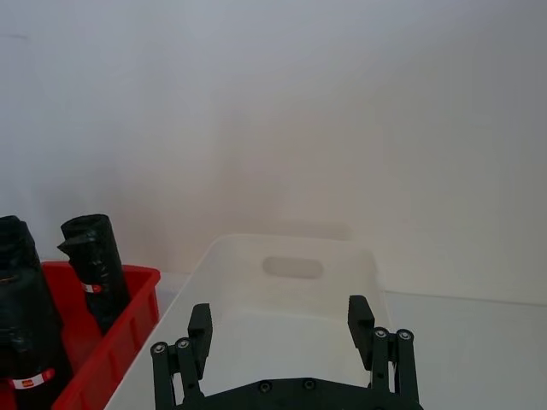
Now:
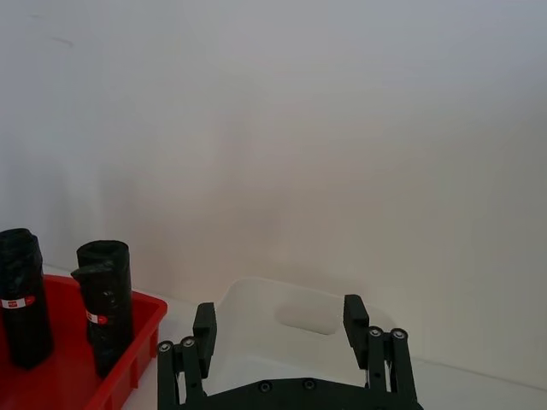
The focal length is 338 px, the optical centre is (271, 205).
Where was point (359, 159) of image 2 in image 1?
[317, 106]
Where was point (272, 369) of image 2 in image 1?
[267, 319]
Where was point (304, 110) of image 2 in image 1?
[257, 67]
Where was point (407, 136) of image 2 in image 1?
[358, 75]
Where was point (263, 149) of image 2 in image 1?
[226, 112]
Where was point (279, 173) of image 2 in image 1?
[246, 133]
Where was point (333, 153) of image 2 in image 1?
[292, 104]
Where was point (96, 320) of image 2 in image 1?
[91, 290]
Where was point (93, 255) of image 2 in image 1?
[76, 228]
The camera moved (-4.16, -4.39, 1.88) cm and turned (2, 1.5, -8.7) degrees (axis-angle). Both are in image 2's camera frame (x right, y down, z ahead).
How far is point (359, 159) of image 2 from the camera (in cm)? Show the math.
Match in image 1: (317, 106)
Lens distortion: small
Corrected for the turn = (317, 106) rotated by (-2, -1.5, 8.7) degrees = (321, 126)
Disparity in x = 321 - 359 = -38 px
Pixels from centre = 321 - 271 = 50 px
Depth = (focal length × move right - pixels from centre × move ahead) / disparity = (338 × (-4.16) - 50 × 1.88) / (-38) = (-1406.08 - 94) / (-38) = -1500.08 / (-38) = 39.5 cm
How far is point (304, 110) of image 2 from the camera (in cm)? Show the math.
Match in image 1: (257, 67)
Lens distortion: small
Corrected for the turn = (257, 67) rotated by (-2, -1.5, 8.7) degrees = (268, 79)
Disparity in x = 268 - 304 = -36 px
Pixels from centre = 268 - 271 = -3 px
Depth = (focal length × move right - pixels from centre × move ahead) / disparity = (338 × (-4.16) - (-3) × 1.88) / (-36) = (-1406.08 - (-5.64)) / (-36) = -1400.44 / (-36) = 38.9 cm
